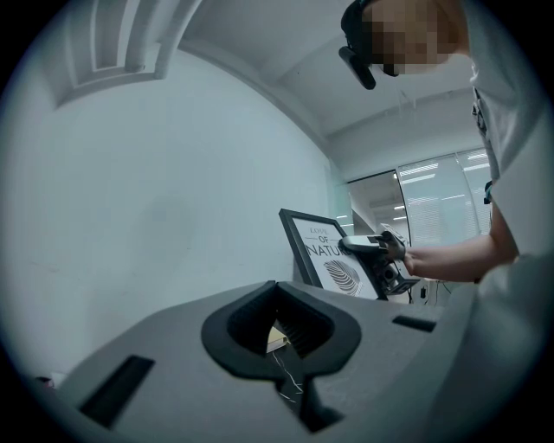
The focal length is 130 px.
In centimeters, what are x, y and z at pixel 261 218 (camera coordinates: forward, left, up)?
(81.4, 9.2, 1.1)

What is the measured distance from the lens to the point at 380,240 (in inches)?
9.48

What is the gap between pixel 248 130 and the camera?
2.729 ft

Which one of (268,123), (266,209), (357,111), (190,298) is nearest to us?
(190,298)

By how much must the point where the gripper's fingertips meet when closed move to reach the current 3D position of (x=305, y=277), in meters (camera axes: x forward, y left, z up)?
(0.068, -0.033, -0.029)

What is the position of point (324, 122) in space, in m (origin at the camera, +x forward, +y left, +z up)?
(2.108, -0.924, 1.904)

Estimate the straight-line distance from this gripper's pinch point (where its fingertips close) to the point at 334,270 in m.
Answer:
0.128

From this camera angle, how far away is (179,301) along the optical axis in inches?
16.81

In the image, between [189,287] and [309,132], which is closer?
[189,287]

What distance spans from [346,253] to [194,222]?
593 mm

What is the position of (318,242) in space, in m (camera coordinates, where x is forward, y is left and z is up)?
(0.231, -0.078, -0.041)

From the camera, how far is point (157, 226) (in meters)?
0.422

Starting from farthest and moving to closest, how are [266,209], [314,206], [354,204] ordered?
[354,204] → [314,206] → [266,209]

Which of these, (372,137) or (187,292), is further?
(372,137)

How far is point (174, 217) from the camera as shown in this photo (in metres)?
0.475

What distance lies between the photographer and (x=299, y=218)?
0.257 m

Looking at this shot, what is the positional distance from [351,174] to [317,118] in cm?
124.4

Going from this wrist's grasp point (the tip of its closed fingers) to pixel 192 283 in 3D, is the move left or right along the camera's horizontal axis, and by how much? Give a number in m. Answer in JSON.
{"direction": "left", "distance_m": 0.376}

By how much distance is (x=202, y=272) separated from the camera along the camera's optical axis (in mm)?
525

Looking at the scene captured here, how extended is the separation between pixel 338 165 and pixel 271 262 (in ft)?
7.833

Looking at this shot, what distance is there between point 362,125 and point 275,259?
294.1 cm

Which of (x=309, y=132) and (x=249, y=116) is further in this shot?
(x=309, y=132)

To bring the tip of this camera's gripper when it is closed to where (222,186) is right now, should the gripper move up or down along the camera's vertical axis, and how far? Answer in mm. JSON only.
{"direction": "up", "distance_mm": 234}

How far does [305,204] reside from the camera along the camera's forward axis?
3.912ft

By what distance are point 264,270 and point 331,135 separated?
2921 mm

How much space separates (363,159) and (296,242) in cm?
266.7

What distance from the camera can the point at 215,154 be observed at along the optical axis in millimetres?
639
